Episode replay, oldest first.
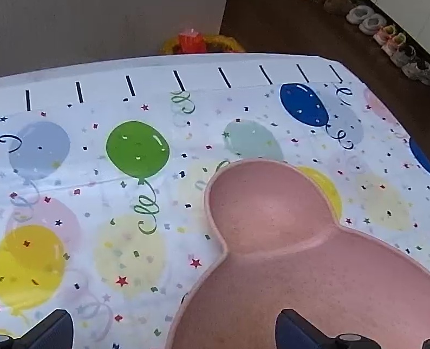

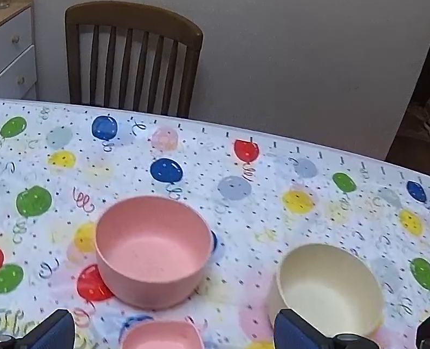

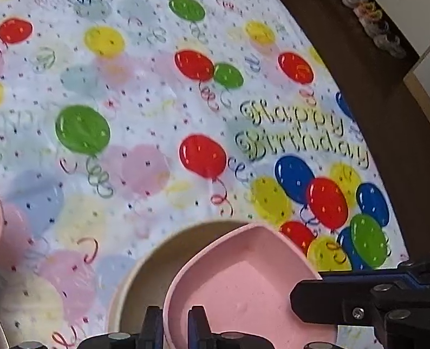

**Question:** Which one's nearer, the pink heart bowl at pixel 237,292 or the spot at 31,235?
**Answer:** The pink heart bowl at pixel 237,292 sits closer.

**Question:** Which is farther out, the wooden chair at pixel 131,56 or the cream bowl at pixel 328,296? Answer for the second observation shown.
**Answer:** My answer is the wooden chair.

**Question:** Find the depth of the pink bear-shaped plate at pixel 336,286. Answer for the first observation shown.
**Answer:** 8.1 inches, roughly.

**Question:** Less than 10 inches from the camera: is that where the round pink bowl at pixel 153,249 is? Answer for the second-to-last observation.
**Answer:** no

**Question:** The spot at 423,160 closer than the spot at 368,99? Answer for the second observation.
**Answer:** no

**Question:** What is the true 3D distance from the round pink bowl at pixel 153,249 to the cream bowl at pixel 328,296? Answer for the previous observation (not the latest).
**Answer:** Approximately 7.7 inches.

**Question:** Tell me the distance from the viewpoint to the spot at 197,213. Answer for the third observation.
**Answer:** Estimated at 12.4 inches.

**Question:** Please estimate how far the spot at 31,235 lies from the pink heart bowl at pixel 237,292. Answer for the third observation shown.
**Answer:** It's about 6.5 inches.

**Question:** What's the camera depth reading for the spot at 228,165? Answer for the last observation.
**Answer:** About 13.7 inches from the camera.

